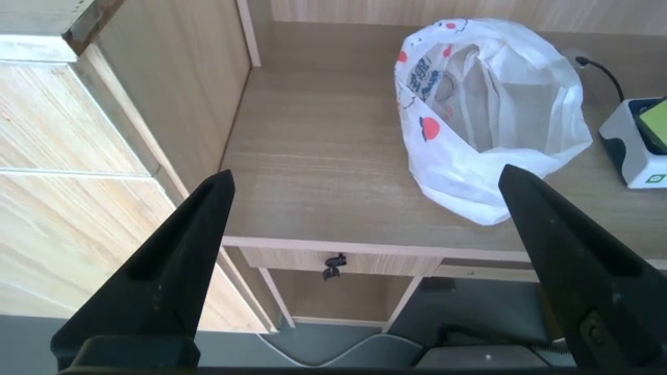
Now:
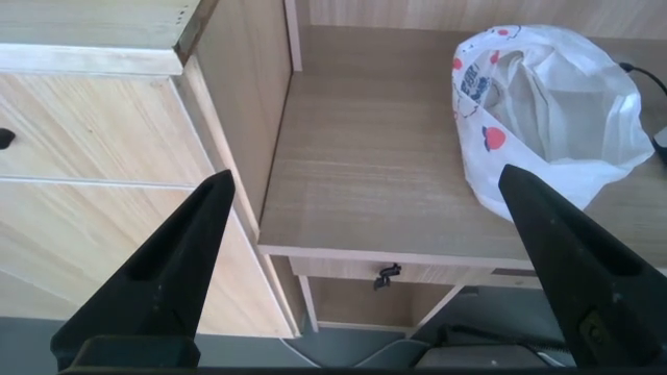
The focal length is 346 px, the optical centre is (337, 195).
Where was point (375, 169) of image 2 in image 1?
[324, 161]
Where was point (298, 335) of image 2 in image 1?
[274, 331]
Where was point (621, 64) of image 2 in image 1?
[577, 58]
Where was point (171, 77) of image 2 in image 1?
[69, 64]
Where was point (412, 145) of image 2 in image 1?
[362, 137]
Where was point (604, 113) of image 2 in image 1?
[550, 104]
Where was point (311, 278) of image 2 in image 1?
[271, 270]
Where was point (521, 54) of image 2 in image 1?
[477, 48]
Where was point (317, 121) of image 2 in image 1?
[271, 115]
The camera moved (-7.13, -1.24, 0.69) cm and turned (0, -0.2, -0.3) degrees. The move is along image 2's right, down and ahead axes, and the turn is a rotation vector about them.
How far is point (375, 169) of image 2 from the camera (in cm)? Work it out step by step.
In image 1: (324, 161)
Lens distortion: small
Without the rotation = (324, 161) rotated by (0, 0.2, 0.3) degrees = (325, 161)
Disparity in x = 325 - 375 = -50 px
Pixels from centre = 325 - 337 = -12 px
Depth = (focal length * move right - pixels from centre * move ahead) / disparity = (346 * (-7.13) - (-12) * 0.69) / (-50) = (-2466.98 - (-8.28)) / (-50) = -2458.7 / (-50) = 49.2 cm
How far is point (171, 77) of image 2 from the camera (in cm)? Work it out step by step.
In image 1: (69, 64)
Lens distortion: small
Without the rotation = (69, 64) rotated by (0, 0.2, 0.3) degrees = (72, 63)
Disparity in x = 72 - 171 = -99 px
Pixels from centre = 72 - 337 = -265 px
Depth = (focal length * move right - pixels from centre * move ahead) / disparity = (346 * (-7.13) - (-265) * 0.69) / (-99) = (-2466.98 - (-182.85)) / (-99) = -2284.13 / (-99) = 23.1 cm
